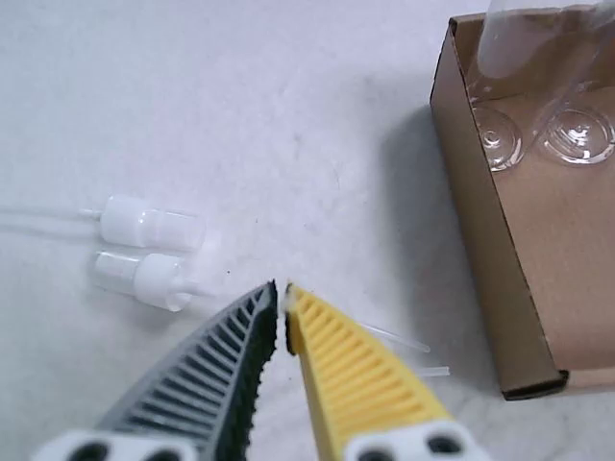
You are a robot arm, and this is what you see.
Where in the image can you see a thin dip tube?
x=399, y=338

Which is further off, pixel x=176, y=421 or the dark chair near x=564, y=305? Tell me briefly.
This photo doesn't show any dark chair.

